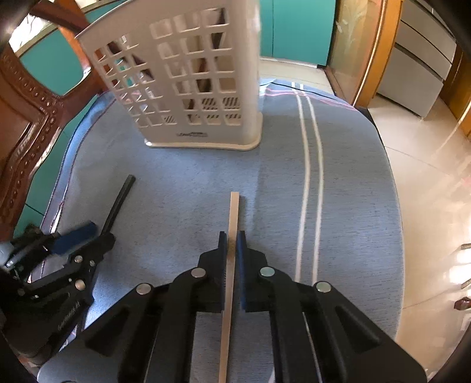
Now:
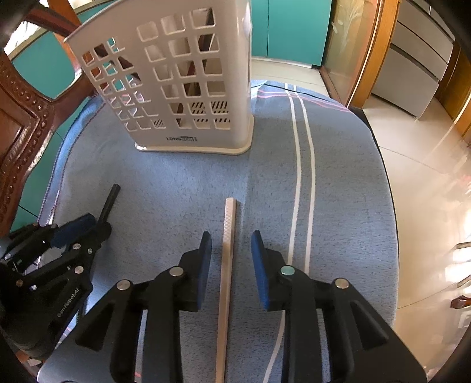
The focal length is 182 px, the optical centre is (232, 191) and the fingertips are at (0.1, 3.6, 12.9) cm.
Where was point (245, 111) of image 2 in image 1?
[255, 108]
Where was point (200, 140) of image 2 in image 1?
[210, 136]
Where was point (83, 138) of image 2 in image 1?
[92, 134]
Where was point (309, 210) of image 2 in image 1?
[318, 203]
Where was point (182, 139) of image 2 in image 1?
[192, 135]
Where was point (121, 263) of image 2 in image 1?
[129, 260]
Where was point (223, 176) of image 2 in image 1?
[233, 171]
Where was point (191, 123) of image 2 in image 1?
[202, 119]
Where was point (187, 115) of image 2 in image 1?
[199, 111]
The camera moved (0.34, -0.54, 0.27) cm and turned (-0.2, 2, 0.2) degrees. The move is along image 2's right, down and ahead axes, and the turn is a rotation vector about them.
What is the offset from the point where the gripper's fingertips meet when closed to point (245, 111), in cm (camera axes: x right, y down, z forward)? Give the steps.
In image 1: (255, 108)
Lens distortion: small
Corrected for the turn = (255, 108) rotated by (0.2, -2, -0.2) degrees = (248, 107)
Disparity in y = 107 - 111 = -4 px, too small to triangulate
Depth ~ 13.5 cm
Right of the camera ~ 1.0 cm
Down from the camera ~ -6.4 cm
From the fingertips = (right, down, depth) - fingertips = (1.0, -6.4, 13.5) - (0.1, 3.6, 12.9) = (0.9, -10.0, 0.6) cm
Between the fingers? no
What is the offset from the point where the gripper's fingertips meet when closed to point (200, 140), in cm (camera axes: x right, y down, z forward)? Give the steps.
In image 1: (210, 136)
Lens distortion: small
Corrected for the turn = (210, 136) rotated by (0.2, -2, -0.2) degrees = (203, 135)
Disparity in y = 135 - 140 = -5 px, too small to triangulate
Depth ~ 16.2 cm
Right of the camera ~ -3.0 cm
Down from the camera ~ -4.6 cm
From the fingertips = (right, down, depth) - fingertips = (-3.0, -4.6, 16.2) - (0.1, 3.6, 12.9) = (-3.1, -8.2, 3.3) cm
Between the fingers? no
